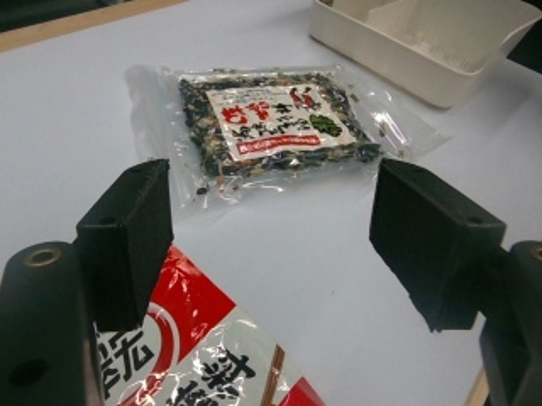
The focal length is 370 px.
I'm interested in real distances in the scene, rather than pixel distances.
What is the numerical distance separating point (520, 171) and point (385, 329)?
254 mm

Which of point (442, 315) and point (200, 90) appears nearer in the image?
point (442, 315)

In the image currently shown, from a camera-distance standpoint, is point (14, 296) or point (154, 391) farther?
point (154, 391)

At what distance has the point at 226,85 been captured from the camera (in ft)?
1.22

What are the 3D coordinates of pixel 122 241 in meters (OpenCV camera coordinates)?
(-0.030, 0.008, 0.072)

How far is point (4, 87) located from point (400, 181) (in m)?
0.39

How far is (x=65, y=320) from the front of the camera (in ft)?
0.18

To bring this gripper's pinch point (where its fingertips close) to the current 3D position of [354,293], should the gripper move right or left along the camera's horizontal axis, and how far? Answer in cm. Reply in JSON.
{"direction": "right", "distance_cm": 6.1}

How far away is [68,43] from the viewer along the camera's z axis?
395 mm

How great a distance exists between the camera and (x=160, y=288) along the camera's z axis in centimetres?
23.4

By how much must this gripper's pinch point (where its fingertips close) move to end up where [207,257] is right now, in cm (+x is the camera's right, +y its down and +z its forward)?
(-4.3, 4.4, 15.1)

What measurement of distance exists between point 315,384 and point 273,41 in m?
0.41

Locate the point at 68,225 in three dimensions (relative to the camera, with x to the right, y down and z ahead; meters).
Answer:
(-0.145, 0.016, 0.253)

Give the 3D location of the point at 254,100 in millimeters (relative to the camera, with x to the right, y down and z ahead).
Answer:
(-16, -100, 360)

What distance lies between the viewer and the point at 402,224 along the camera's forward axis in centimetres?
9.5

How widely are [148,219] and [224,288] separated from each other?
17.0cm

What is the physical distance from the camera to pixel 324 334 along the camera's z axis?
0.791 ft

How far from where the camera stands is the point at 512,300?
0.224 feet

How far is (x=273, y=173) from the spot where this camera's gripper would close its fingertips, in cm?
19.8

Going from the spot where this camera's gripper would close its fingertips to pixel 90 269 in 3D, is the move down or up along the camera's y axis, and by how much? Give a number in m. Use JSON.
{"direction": "down", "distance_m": 0.018}

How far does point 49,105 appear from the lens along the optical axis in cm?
32.7

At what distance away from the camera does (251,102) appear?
14.07 inches

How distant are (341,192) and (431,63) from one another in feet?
0.64

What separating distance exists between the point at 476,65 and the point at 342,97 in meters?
0.22

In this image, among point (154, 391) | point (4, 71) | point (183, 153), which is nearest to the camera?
point (154, 391)

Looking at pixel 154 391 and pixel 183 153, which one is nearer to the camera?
pixel 154 391

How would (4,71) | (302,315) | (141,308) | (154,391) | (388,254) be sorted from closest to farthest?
(141,308), (388,254), (154,391), (302,315), (4,71)
